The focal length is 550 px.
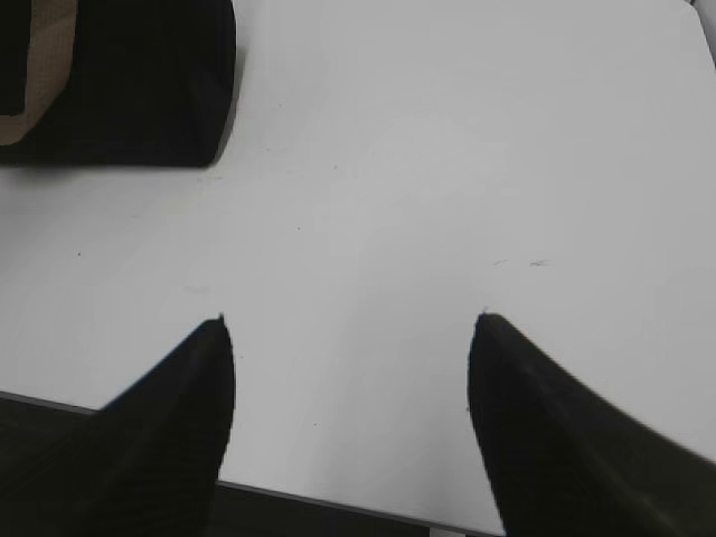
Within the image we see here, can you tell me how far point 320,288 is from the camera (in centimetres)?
38.1

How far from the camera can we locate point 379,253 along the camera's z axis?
39.7cm

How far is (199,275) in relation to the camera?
0.384 m

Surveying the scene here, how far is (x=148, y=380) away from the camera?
0.091 meters

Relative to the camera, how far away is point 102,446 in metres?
0.073

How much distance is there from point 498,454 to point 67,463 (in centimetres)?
7.3

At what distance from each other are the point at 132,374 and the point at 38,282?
101 millimetres

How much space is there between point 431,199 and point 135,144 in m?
0.227

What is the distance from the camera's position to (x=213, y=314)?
36.7 centimetres

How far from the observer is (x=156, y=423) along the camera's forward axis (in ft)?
0.258

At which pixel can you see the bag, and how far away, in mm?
(135, 91), 376 mm

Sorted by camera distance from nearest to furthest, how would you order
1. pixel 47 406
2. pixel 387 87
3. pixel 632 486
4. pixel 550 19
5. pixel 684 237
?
pixel 632 486 < pixel 47 406 < pixel 684 237 < pixel 387 87 < pixel 550 19

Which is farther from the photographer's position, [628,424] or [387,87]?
[387,87]

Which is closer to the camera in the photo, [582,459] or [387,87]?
[582,459]

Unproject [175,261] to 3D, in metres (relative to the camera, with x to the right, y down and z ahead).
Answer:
(-0.131, 0.009, 0.389)

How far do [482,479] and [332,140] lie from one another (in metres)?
0.279

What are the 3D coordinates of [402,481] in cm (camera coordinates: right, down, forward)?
(2.4, 13.3, 31.4)

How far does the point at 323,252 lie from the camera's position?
397mm
